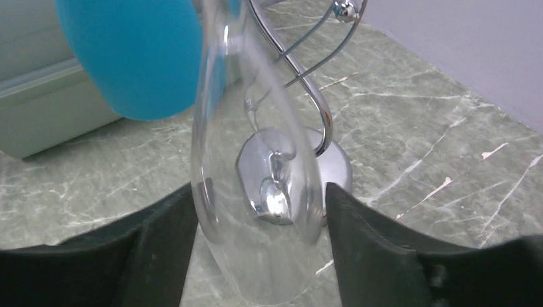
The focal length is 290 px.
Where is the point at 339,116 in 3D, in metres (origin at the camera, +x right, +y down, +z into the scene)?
(0.100, -0.055, 0.426)

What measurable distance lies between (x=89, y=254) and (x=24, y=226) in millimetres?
390

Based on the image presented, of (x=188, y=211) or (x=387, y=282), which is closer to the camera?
(x=387, y=282)

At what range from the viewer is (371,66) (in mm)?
490

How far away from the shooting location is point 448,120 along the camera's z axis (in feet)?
1.344

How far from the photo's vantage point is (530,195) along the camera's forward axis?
33.6cm

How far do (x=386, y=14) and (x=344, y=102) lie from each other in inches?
8.84

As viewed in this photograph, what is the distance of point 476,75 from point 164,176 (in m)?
0.479

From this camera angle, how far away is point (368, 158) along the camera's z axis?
1.239ft

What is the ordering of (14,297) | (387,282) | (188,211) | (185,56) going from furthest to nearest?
(185,56)
(188,211)
(387,282)
(14,297)

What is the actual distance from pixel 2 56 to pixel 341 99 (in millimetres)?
420

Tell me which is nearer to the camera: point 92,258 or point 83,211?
point 92,258

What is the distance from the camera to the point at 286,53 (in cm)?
22.4

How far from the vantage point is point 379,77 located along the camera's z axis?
47.2 centimetres

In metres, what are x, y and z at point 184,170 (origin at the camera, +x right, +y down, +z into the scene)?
(-0.115, 0.023, 0.381)

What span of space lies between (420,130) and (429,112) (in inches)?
1.65

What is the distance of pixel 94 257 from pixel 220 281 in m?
0.260

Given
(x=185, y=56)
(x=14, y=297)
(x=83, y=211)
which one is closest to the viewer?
(x=14, y=297)

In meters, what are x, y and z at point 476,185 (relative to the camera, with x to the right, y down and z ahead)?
(0.249, 0.039, 0.347)

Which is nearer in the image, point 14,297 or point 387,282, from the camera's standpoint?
point 14,297

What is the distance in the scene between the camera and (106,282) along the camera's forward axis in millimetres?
67

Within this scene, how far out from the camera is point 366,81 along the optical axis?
1.534 feet

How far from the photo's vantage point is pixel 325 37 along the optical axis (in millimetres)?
548
